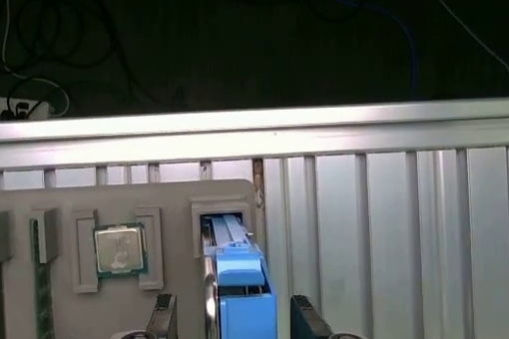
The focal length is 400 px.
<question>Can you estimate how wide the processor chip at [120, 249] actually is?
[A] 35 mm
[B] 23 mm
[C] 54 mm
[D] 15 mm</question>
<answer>A</answer>
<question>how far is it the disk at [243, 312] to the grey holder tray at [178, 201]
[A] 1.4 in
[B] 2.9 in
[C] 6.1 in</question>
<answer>C</answer>
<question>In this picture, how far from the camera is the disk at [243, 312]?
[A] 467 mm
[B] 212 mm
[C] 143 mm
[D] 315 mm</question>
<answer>C</answer>
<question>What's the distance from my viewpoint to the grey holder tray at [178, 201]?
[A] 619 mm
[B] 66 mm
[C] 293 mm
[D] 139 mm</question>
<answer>C</answer>
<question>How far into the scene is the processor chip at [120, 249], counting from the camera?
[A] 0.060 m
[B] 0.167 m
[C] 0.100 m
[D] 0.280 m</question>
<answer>D</answer>
